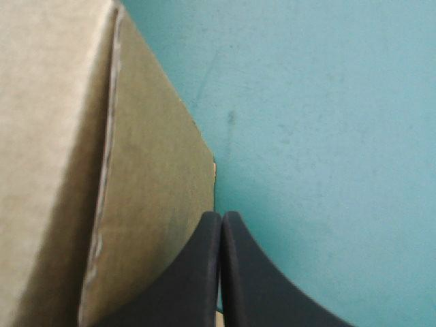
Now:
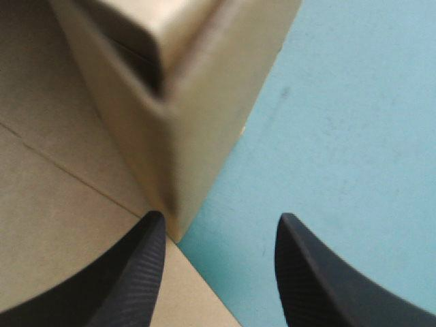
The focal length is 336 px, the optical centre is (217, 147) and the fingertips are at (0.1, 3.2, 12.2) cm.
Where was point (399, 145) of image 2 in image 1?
[362, 123]
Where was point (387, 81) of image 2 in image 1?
[328, 58]
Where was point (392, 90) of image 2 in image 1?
[336, 66]
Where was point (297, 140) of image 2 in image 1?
[259, 161]
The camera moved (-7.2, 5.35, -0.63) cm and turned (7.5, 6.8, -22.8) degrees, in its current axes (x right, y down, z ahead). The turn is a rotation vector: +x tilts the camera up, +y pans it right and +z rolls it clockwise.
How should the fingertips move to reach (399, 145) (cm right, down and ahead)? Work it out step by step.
Match in image 1: (362, 123)
Lens distortion: small
Without the rotation = (362, 123) rotated by (-7.5, -6.8, 22.8) degrees = (308, 215)
Shift in x = 308 - 399 = -91 px
Pixels from centre = 308 - 217 = 91 px
Depth = (focal length * move right - pixels from centre * move ahead) / shift = (336 * (-7.2) - 91 * (-0.63)) / (-91) = (-2419.2 - (-57.33)) / (-91) = -2361.87 / (-91) = 26.0 cm
Right of the camera = (x - centre x) * depth / focal length = (399 - 217) * 26.0 / 336 = 14.1 cm
Down from the camera = (y - centre y) * depth / focal length = (145 - 147) * 26.0 / 336 = -0.2 cm
Offset = (right, down, depth) - fingertips = (14.1, -0.2, 26.0) - (0.1, 3.2, 12.2) = (14.0, -3.4, 13.8) cm
If I closed now, would that point be between the fingertips? no
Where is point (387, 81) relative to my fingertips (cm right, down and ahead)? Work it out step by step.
Match in image 1: (328, 58)
Lens distortion: small
Without the rotation = (328, 58) rotated by (-7.5, -6.8, 22.8) degrees = (300, 144)
Shift in x = 300 - 387 = -87 px
Pixels from centre = 300 - 217 = 83 px
Depth = (focal length * move right - pixels from centre * move ahead) / shift = (336 * (-7.2) - 83 * (-0.63)) / (-87) = (-2419.2 - (-52.29)) / (-87) = -2366.91 / (-87) = 27.2 cm
Right of the camera ≈ 13.6 cm
Down from the camera ≈ -5.3 cm
Offset = (right, down, depth) - fingertips = (13.6, -5.3, 27.2) - (0.1, 3.2, 12.2) = (13.5, -8.5, 15.0) cm
If I closed now, would that point be between the fingertips? no
